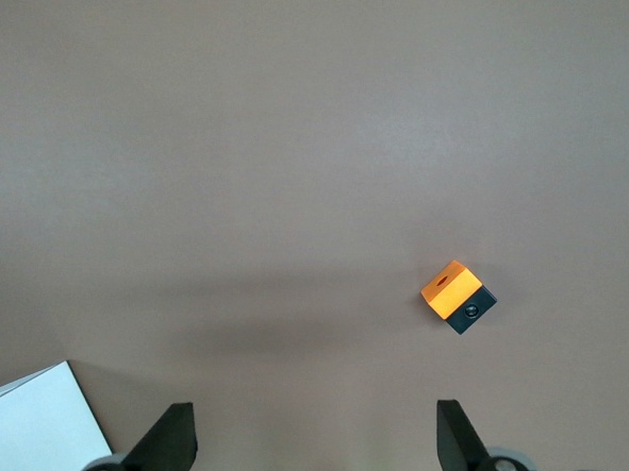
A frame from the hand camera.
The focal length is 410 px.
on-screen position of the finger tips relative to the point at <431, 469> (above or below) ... above
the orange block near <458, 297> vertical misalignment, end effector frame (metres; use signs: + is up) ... -0.041
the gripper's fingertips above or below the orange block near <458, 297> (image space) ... below
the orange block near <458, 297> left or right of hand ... right
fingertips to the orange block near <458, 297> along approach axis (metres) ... 0.392
